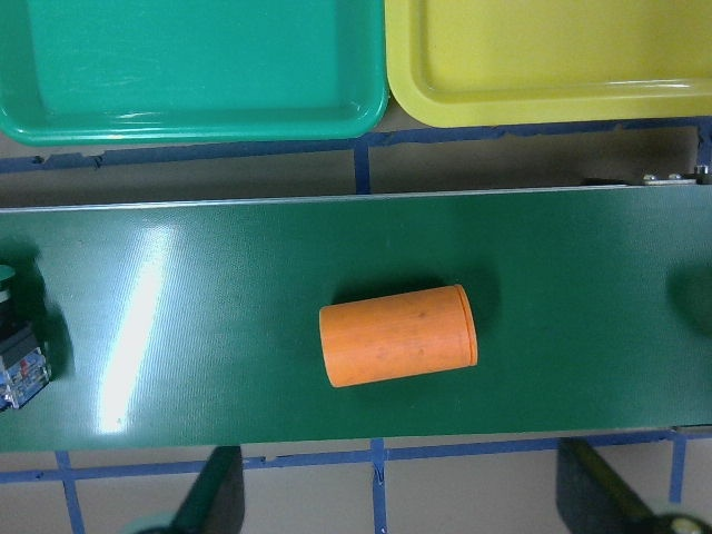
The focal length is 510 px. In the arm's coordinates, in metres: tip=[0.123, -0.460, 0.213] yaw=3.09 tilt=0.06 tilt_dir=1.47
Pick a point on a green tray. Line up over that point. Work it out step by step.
Green tray: at (131, 69)
Spot straight below the gripper: (382, 346)
Offset right in the image ≈ -0.159 m
Offset up in the image ≈ 0.161 m
Image right, in the arm's axes = (cos(yaw), sin(yaw)) = (cos(3.09), sin(3.09)) = (-0.999, 0.052)
Image up, in the arm's axes = (-sin(yaw), cos(yaw)) = (-0.052, -0.999)
Move = offset right × image right + offset up × image up = -0.159 × (-0.999, 0.052) + 0.161 × (-0.052, -0.999) = (0.150, -0.169) m
New position = tip + move = (0.123, -0.460) + (0.150, -0.169) = (0.273, -0.629) m
Distance to move = √(0.150² + (-0.169)²) = 0.226 m
Lined up before the move (within 0.02 m)? 0.226 ≥ 0.02, so no
